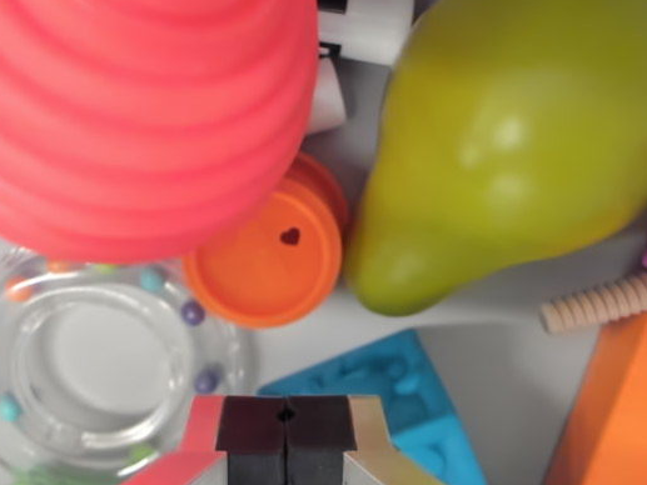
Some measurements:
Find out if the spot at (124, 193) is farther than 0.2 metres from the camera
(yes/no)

no

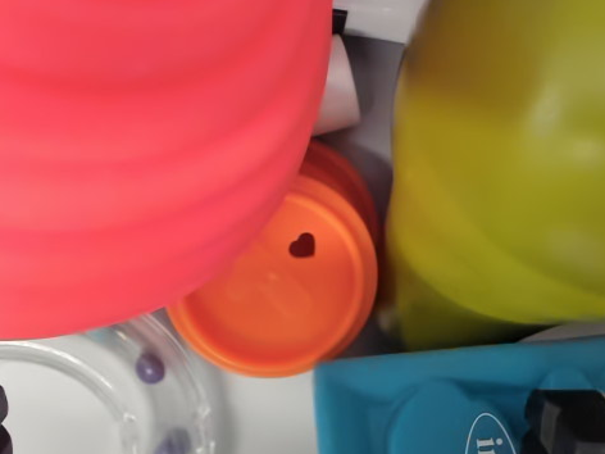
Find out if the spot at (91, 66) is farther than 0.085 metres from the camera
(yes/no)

no

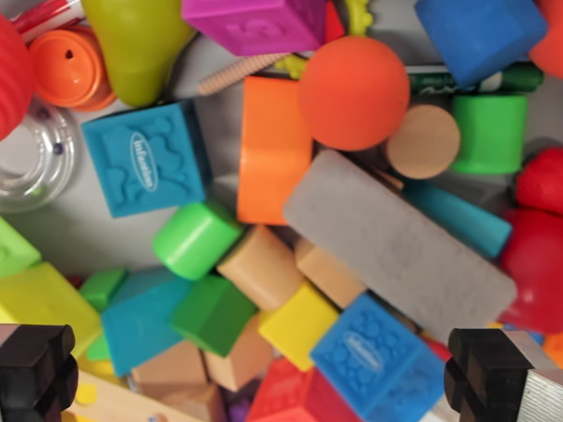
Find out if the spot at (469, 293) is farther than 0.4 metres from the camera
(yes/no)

no

